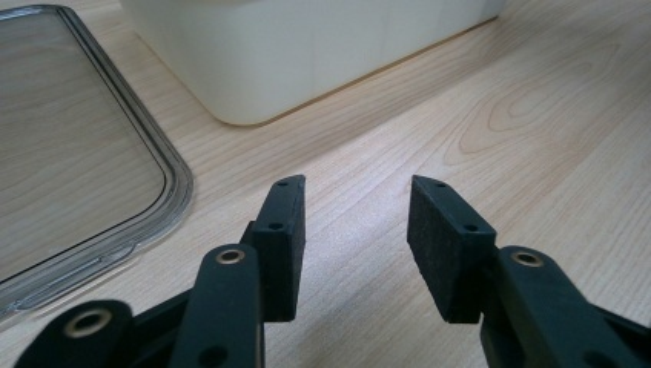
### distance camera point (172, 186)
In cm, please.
15.9 cm

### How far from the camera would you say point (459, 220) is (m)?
0.076 m

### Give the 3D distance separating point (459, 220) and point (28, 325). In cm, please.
15.1 cm

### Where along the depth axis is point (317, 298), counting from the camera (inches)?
5.1 in

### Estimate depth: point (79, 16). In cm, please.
28.8 cm

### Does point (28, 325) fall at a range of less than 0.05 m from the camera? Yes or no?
no

